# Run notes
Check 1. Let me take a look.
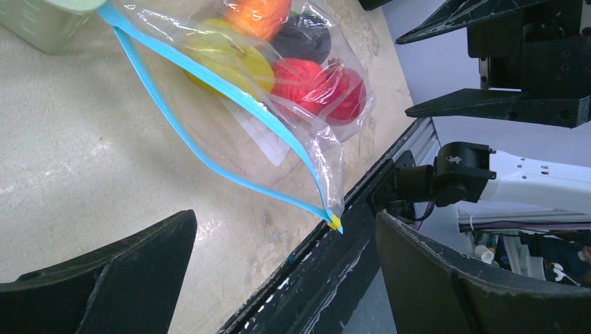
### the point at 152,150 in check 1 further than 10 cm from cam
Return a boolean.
True

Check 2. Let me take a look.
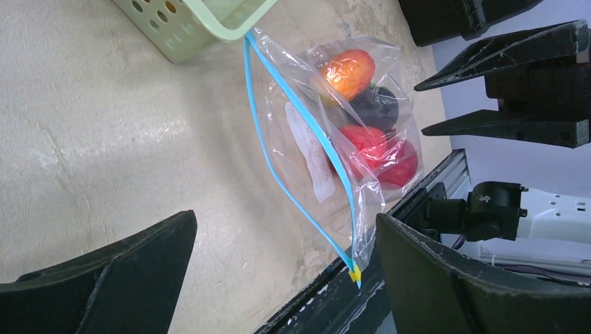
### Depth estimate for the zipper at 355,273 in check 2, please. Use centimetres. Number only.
28.8

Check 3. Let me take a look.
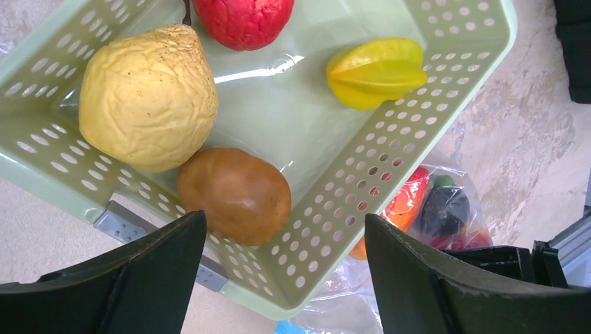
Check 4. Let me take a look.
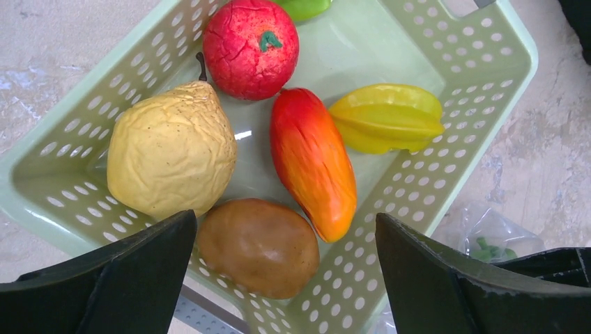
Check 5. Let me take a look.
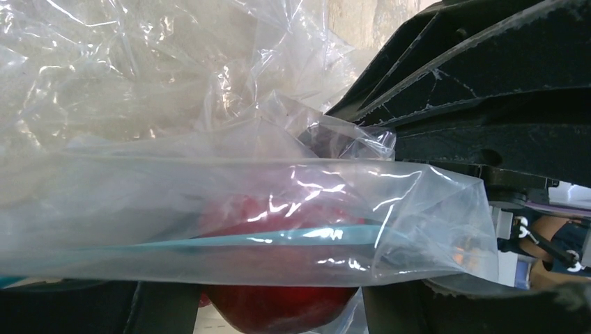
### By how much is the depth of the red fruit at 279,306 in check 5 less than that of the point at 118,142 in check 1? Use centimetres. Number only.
14.0

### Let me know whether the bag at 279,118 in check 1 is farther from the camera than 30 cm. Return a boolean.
False

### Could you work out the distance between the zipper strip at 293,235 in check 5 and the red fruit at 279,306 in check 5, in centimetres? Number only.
2.2

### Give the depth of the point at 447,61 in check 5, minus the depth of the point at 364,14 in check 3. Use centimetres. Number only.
-18.3

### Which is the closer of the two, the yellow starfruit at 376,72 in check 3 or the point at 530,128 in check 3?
yellow starfruit at 376,72 in check 3

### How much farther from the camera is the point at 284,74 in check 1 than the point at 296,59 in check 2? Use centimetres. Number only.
5.5

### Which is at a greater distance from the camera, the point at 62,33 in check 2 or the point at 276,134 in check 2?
point at 276,134 in check 2

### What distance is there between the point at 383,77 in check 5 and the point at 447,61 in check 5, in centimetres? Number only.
3.8

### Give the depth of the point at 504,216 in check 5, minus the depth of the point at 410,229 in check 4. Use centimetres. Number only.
114.8

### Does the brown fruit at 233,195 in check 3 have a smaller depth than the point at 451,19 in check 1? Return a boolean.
True

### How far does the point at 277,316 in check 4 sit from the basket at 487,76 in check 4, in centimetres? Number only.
26.5

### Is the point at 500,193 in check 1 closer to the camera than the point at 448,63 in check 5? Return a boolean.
False

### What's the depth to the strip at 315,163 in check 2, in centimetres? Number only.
35.8

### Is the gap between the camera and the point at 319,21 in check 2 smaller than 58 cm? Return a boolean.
True

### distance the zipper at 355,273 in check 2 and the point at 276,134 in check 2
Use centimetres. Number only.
16.0

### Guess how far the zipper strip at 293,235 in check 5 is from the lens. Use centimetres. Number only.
8.1

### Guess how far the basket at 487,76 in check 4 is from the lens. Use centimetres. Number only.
26.0

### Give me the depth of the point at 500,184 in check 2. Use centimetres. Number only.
47.1

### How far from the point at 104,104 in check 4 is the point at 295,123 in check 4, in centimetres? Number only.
10.9

